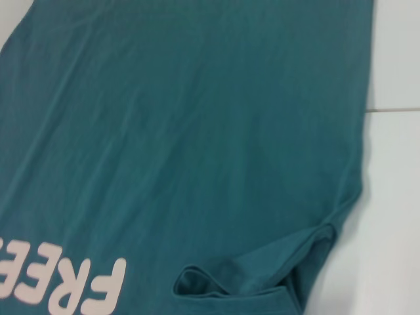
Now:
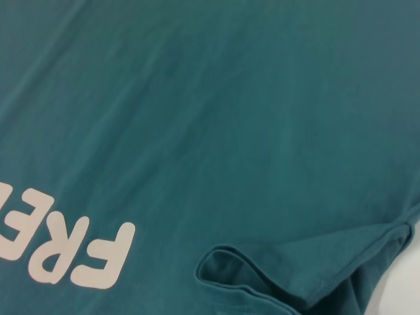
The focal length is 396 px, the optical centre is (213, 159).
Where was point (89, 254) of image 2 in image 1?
[93, 289]
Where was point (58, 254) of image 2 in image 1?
[70, 293]
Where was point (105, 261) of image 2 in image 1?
[105, 293]
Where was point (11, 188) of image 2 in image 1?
[29, 244]
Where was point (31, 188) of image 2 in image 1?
[44, 242]
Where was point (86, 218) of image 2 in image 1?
[88, 259]
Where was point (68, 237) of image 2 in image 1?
[76, 277]
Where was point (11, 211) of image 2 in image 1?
[31, 264]
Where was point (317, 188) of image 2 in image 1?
[262, 205]
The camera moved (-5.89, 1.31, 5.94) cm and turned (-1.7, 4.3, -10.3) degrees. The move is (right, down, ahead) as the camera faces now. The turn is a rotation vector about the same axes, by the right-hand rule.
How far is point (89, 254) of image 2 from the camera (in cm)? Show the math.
In image 1: (93, 289)
Lens distortion: small
With the camera's turn undone = (93, 289) rotated by (1.7, -4.3, 10.3) degrees = (40, 253)
Parallax in x = 40 - 89 = -49 px
Pixels from centre = 40 - 213 = -173 px
Depth = (focal length * move right - pixels from centre * move ahead) / parallax = (396 * (-5.89) - (-173) * 5.94) / (-49) = (-2332.44 - (-1027.62)) / (-49) = -1304.82 / (-49) = 26.6 cm
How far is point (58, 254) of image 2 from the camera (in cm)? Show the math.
In image 1: (70, 293)
Lens distortion: small
With the camera's turn undone = (70, 293) rotated by (1.7, -4.3, 10.3) degrees = (16, 253)
Parallax in x = 16 - 58 = -42 px
Pixels from centre = 16 - 213 = -197 px
Depth = (focal length * move right - pixels from centre * move ahead) / parallax = (396 * (-5.89) - (-197) * 5.94) / (-42) = (-2332.44 - (-1170.18)) / (-42) = -1162.26 / (-42) = 27.7 cm
